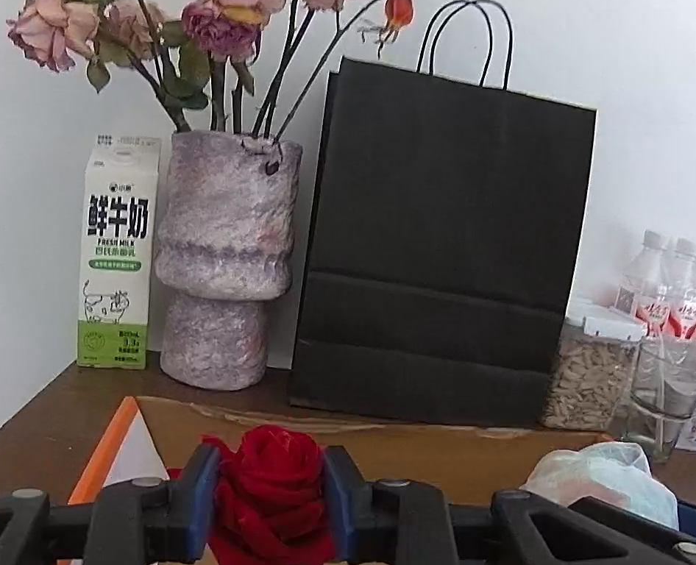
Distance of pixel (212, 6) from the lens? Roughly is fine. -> It's 354 mm away.
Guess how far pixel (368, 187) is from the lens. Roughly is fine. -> About 488 mm.
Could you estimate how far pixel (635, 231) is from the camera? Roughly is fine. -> The depth is 620 mm.
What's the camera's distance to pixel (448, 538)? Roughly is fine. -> Close to 80 mm.
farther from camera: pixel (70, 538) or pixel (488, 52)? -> Pixel (488, 52) is the farther one.
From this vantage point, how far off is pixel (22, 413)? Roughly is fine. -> 387 mm from the camera.
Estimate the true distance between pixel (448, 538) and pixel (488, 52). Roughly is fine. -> That's roughly 578 mm.
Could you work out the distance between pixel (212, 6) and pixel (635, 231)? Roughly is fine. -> Best guess: 541 mm.
